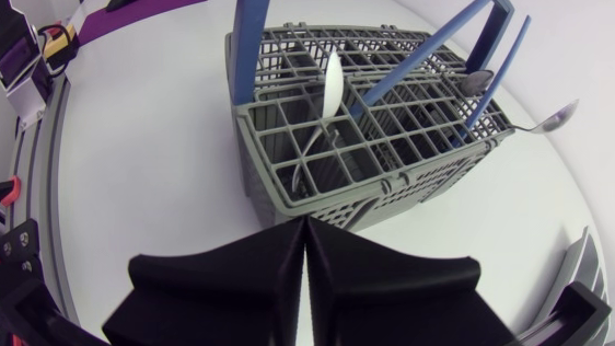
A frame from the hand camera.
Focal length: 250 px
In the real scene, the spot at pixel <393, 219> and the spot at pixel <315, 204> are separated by 164 millimetres, point to point.
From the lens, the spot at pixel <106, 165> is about 213 millimetres away.
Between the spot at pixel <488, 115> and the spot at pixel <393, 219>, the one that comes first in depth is the spot at pixel <488, 115>.
